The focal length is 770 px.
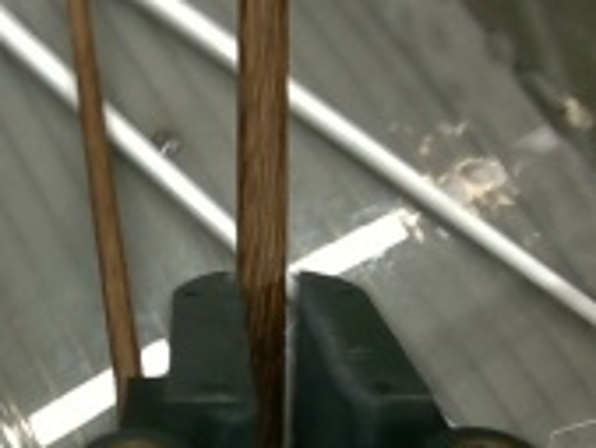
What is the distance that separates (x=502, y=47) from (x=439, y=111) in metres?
0.029

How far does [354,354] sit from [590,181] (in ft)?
0.512

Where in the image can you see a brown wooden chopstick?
(262, 72)

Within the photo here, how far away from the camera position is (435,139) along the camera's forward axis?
8.51 inches

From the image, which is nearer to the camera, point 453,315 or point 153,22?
point 453,315

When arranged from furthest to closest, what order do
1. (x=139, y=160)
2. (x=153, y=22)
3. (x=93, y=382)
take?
(x=153, y=22) > (x=139, y=160) > (x=93, y=382)

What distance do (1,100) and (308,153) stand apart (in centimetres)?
8.6

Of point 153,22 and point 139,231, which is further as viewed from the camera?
point 153,22

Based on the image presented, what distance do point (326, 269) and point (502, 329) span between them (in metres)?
0.046

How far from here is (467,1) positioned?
23.4 centimetres

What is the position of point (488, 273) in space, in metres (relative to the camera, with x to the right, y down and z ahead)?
(0.048, 0.013, 0.203)

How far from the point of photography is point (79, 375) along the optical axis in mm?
179

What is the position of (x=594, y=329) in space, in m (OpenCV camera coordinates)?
(0.073, 0.027, 0.201)

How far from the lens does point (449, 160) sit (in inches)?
8.43

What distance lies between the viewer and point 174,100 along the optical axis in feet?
0.695

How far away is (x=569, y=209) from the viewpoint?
0.213m

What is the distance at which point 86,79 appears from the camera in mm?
204

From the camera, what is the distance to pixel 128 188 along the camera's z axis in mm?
200
